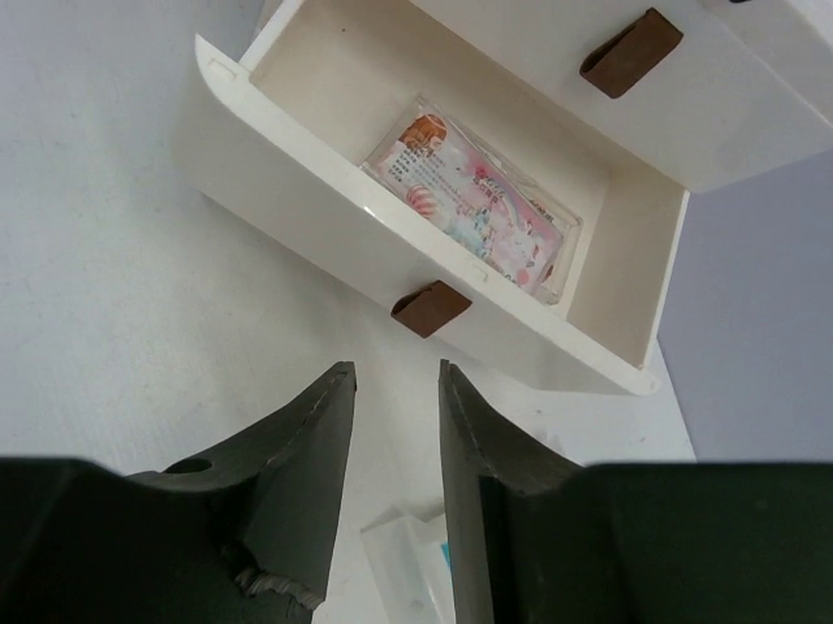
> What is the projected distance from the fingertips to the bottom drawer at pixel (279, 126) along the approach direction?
3.5 inches
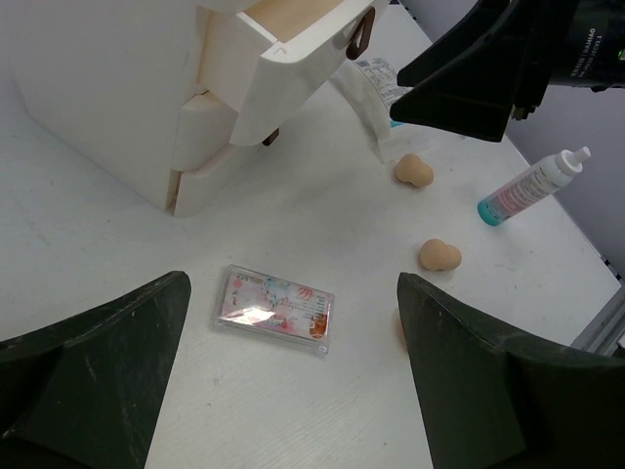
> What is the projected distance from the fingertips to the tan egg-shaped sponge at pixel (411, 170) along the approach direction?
12.6 inches
